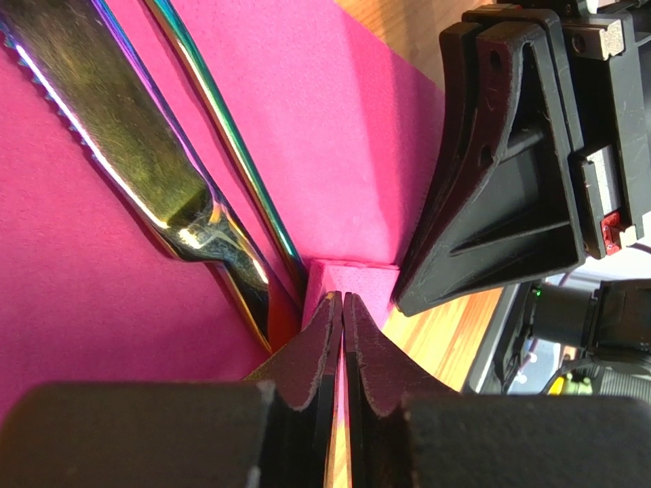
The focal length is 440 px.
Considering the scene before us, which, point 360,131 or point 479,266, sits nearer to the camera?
point 360,131

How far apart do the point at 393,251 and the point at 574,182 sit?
7.9cm

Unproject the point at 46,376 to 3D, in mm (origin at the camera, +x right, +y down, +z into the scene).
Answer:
(-54, 26, 87)

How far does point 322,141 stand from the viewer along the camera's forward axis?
147 mm

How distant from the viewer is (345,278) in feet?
0.539

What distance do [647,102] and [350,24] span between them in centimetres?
10.8

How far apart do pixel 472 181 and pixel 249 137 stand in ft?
0.288

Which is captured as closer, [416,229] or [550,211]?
[550,211]

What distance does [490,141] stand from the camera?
0.153m

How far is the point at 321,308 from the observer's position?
0.413 ft

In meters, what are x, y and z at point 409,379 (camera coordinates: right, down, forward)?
(0.015, 0.024, 0.078)

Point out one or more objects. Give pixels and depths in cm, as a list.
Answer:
- paper napkin (16,264): 8.0 cm
- utensils (134,143): 9.2 cm

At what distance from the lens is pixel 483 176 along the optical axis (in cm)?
15.8

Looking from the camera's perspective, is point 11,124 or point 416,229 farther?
point 416,229

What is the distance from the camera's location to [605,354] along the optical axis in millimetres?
410

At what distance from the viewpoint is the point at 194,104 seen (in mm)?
104

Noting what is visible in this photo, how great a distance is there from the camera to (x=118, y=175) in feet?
0.297

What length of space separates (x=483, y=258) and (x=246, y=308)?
0.112 m
